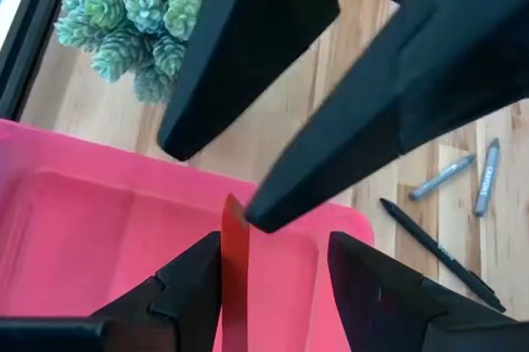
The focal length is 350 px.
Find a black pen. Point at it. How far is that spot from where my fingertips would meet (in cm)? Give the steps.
Where the fingertips would meet: pixel (283, 249), depth ≈ 11.0 cm
Black pen: pixel (468, 277), depth ≈ 30.6 cm
Forward = object depth − fingertip depth = 30.6 − 11.0 = 19.6 cm
Right of the fingertips ≈ 18.2 cm
Down from the fingertips ≈ 6.0 cm
Straight-line distance = √(forward² + right² + down²) = √(19.6² + 18.2² + 6.0²) = 27.4 cm
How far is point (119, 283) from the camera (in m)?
0.25
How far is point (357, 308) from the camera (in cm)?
8.6
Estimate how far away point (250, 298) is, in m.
0.27
